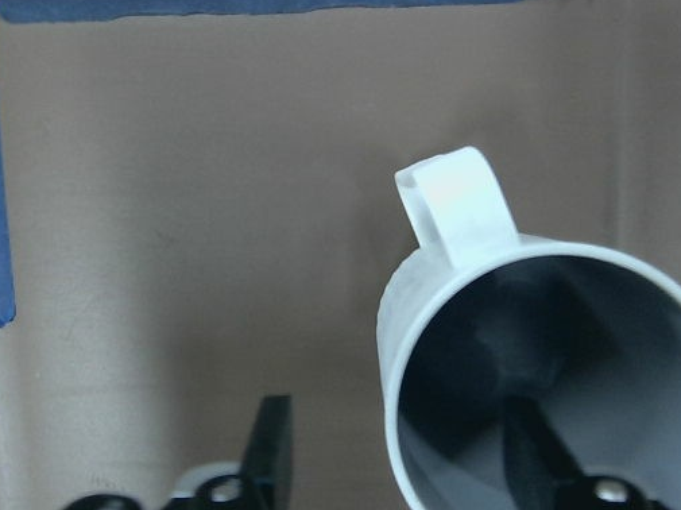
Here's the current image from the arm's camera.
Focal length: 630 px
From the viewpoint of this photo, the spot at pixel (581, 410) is 21 cm away.
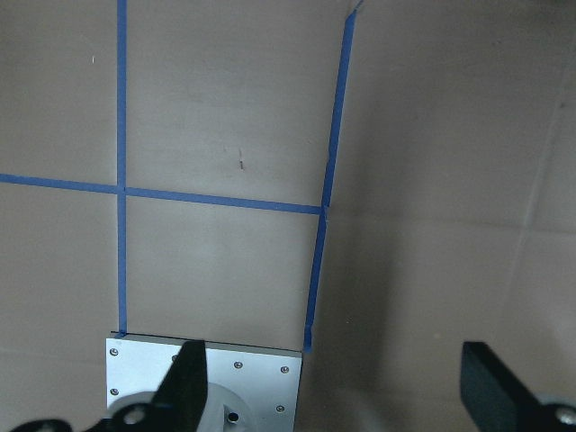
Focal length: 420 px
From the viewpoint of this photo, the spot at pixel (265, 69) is 45 cm away.
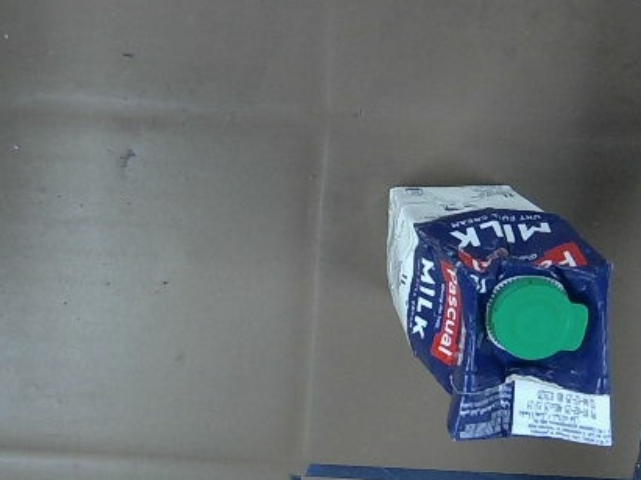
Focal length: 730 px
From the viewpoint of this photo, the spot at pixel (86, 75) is 44 cm away.
